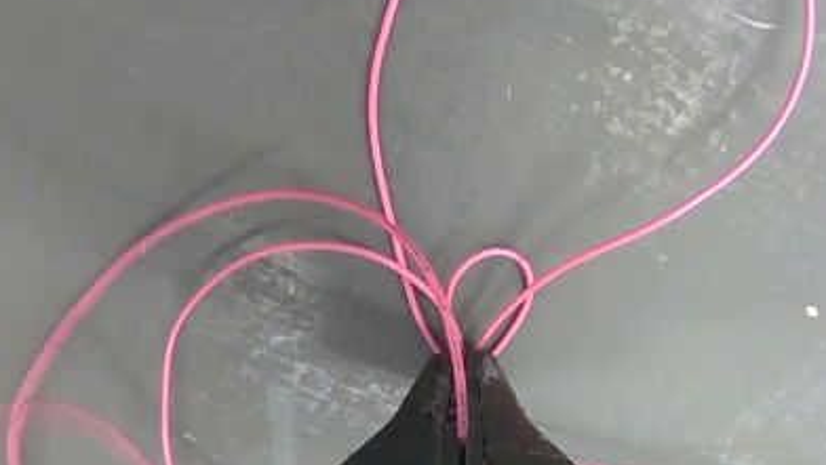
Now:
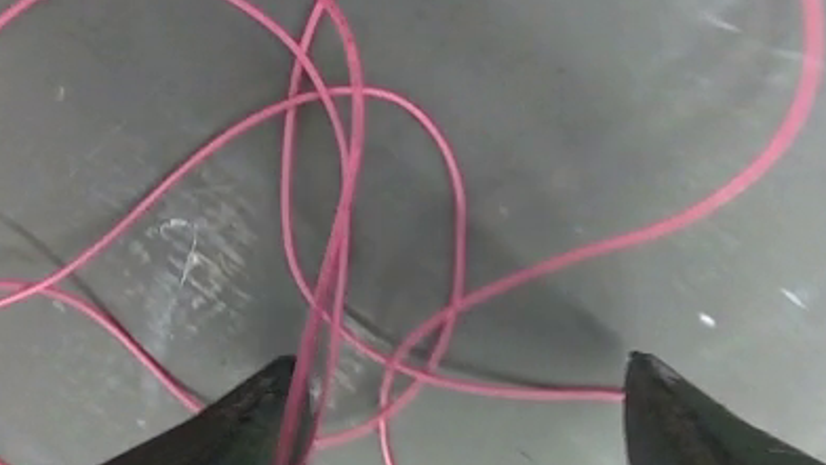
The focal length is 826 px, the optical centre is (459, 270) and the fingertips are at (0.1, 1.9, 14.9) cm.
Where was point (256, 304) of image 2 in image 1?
[369, 396]
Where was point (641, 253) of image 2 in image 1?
[731, 265]
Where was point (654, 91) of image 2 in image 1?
[705, 108]
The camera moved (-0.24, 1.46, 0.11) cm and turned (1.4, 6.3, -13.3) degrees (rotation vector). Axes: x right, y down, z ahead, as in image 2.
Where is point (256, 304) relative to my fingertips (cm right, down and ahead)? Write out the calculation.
Match in image 1: (369, 396)
Lens distortion: small
With the camera's turn undone = (369, 396) rotated by (-1.4, -6.3, 13.3) degrees = (246, 384)
Parallax in y = 384 - 304 = 80 px
Pixels from centre = 384 - 270 = 114 px
Depth = (focal length * move down - pixels from centre * move ahead) / parallax = (826 * 1.46 - 114 * 0.11) / 80 = (1205.96 - 12.54) / 80 = 1193.42 / 80 = 14.9 cm
Right of the camera = (x - centre x) * depth / focal length = (256 - 459) * 14.9 / 826 = -3.7 cm
Down from the camera = (y - centre y) * depth / focal length = (304 - 270) * 14.9 / 826 = 0.6 cm
From the fingertips = (right, down, depth) - fingertips = (-3.7, 0.6, 14.9) - (0.1, 1.9, 14.9) = (-3.8, -1.3, 0.0) cm
If I closed now, would that point be between the fingertips? maybe
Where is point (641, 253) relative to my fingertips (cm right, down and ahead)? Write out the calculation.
Match in image 1: (731, 265)
Lens distortion: small
With the camera's turn undone = (731, 265) rotated by (-1.4, -6.3, 13.3) degrees = (626, 336)
Parallax in y = 336 - 253 = 83 px
Pixels from centre = 336 - 270 = 66 px
Depth = (focal length * move down - pixels from centre * move ahead) / parallax = (826 * 1.46 - 66 * 0.11) / 83 = (1205.96 - 7.26) / 83 = 1198.7 / 83 = 14.4 cm
Right of the camera = (x - centre x) * depth / focal length = (641 - 459) * 14.4 / 826 = 3.2 cm
Down from the camera = (y - centre y) * depth / focal length = (253 - 270) * 14.4 / 826 = -0.3 cm
From the fingertips = (right, down, depth) - fingertips = (3.2, -0.3, 14.4) - (0.1, 1.9, 14.9) = (3.1, -2.2, -0.5) cm
If I closed now, would that point be between the fingertips? maybe
